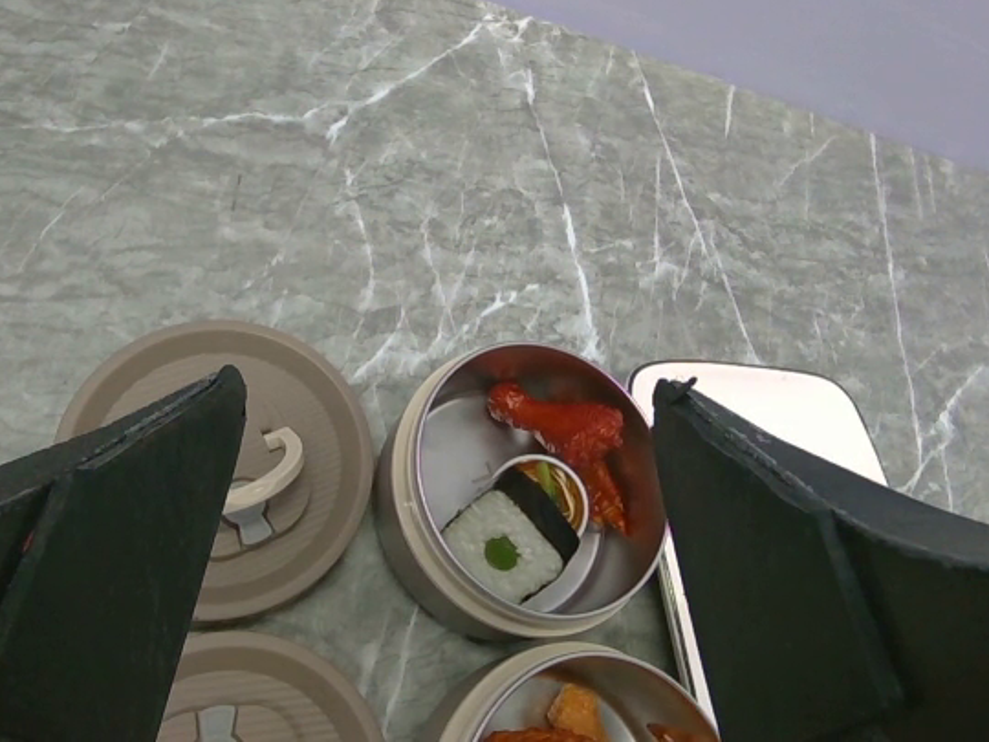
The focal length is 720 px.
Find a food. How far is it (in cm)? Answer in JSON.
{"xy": [510, 539], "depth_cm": 26.8}
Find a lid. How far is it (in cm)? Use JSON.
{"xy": [306, 457], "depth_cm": 28.5}
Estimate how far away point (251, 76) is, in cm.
38.6
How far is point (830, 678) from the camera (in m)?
0.07
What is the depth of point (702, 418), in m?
0.12
